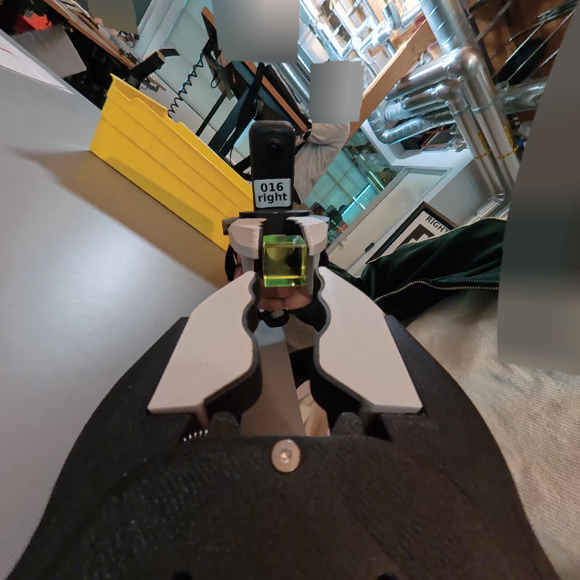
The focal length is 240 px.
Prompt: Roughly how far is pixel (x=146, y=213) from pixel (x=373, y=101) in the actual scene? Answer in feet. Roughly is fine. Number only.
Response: 10

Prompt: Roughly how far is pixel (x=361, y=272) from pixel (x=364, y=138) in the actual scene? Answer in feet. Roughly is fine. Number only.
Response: 10

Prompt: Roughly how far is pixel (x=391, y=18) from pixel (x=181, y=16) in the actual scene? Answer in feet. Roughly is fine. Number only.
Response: 17

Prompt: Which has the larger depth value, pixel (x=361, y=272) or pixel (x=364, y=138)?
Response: pixel (x=364, y=138)

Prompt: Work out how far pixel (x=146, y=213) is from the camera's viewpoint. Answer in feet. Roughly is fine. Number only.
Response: 1

